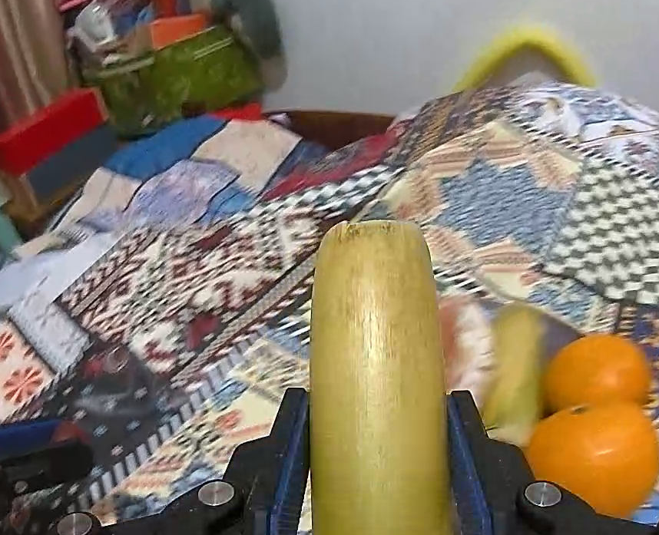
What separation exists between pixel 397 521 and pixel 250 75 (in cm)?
177.7

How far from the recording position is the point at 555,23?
3.614 ft

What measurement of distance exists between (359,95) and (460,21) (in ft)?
1.519

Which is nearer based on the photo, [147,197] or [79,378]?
[79,378]

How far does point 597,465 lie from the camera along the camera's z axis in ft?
0.501

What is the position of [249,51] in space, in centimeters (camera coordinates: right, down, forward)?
(-30.6, -79.5, 160.9)

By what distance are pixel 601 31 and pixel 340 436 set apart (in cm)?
138.5

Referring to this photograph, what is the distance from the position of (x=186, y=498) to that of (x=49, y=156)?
3.663 feet

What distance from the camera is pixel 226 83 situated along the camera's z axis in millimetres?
1573

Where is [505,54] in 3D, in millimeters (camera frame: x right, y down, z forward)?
(498, -632, 1225)

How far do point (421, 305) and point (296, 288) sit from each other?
26.0cm

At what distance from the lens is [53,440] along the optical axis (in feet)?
0.587

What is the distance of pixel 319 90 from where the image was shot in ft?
5.442

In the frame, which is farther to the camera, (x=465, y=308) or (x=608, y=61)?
(x=608, y=61)

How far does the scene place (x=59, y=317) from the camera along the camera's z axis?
390 mm

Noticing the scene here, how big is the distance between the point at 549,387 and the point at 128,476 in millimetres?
246

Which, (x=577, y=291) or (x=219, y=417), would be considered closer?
(x=219, y=417)

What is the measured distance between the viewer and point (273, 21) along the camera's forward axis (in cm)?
149.6

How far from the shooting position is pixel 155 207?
2.869 ft

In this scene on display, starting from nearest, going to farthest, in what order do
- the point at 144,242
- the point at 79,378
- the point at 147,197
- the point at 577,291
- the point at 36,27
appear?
the point at 79,378 < the point at 577,291 < the point at 144,242 < the point at 147,197 < the point at 36,27

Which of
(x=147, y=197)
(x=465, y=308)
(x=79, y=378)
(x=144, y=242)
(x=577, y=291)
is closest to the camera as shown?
(x=465, y=308)

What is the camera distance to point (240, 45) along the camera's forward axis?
157.0cm

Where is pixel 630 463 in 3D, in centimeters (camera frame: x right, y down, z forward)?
(11.7, 7.7, 14.8)
